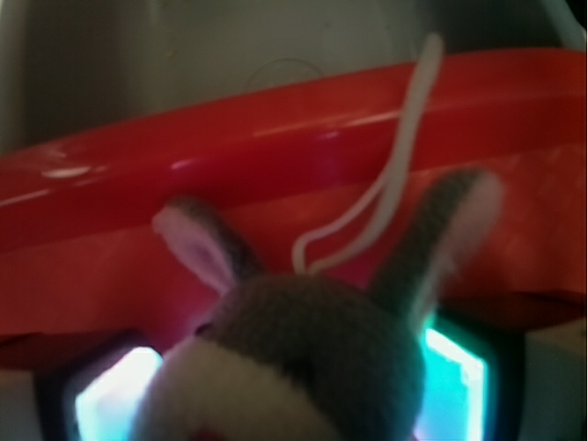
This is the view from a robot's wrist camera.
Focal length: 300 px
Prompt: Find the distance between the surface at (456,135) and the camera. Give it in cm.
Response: 7 centimeters

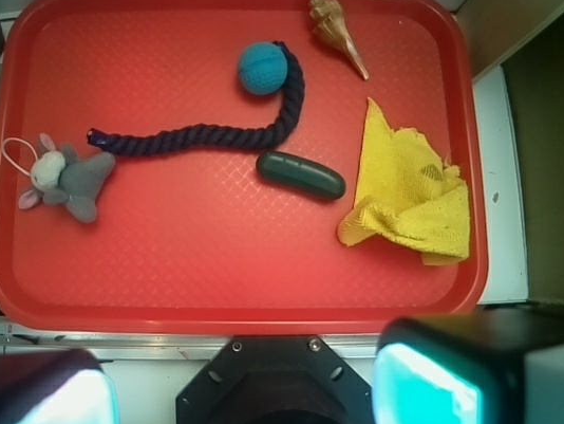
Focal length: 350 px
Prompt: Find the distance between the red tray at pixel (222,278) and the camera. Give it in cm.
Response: 30 centimeters

